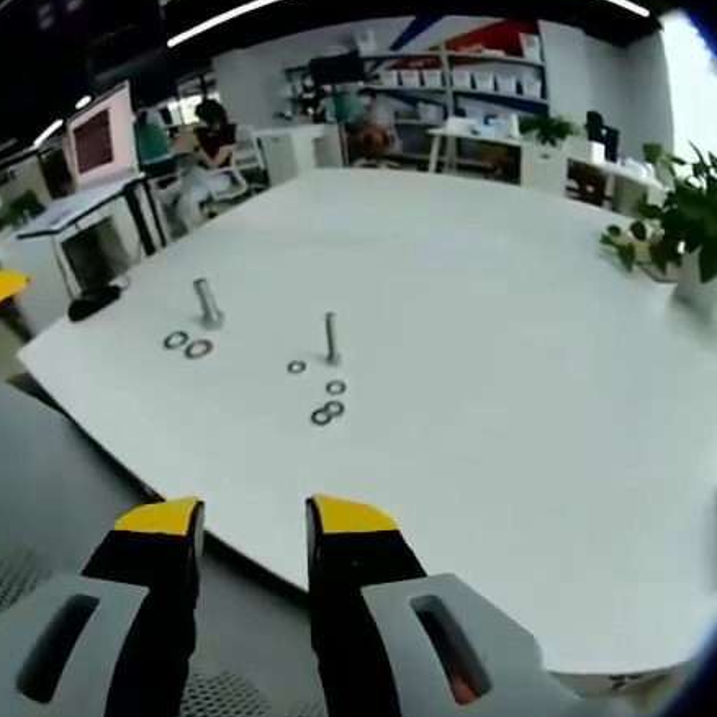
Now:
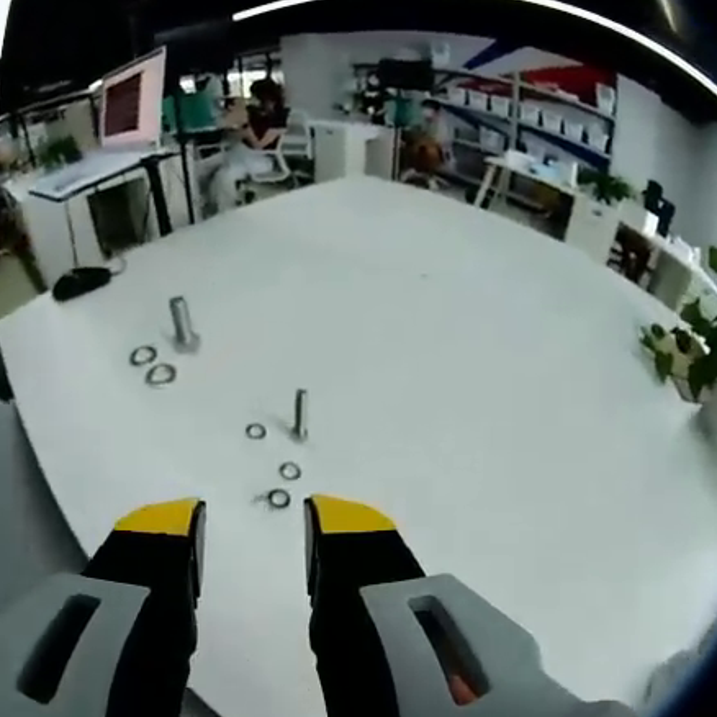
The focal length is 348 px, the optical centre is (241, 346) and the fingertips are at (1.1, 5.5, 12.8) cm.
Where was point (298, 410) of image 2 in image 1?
[329, 335]
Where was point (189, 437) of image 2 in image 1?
[239, 387]
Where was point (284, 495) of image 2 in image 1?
[336, 405]
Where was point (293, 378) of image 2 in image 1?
[319, 313]
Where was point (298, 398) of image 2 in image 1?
[328, 323]
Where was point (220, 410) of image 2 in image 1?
[258, 362]
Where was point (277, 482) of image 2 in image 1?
[325, 398]
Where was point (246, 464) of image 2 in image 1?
[292, 394]
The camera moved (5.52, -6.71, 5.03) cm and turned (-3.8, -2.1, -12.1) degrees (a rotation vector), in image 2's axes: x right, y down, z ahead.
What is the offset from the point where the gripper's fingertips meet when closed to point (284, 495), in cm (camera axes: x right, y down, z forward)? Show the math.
Match in image 1: (336, 405)
Lens distortion: too large to triangulate
Depth ≈ 26.4 cm
Right of the camera ≈ 3.5 cm
Down from the camera ≈ 12.2 cm
From the fingertips = (right, down, depth) − fingertips = (3.5, 12.2, 26.4) − (1.1, 5.5, 12.8) = (2.4, 6.7, 13.6) cm
If I closed now, would that point be between the fingertips? no
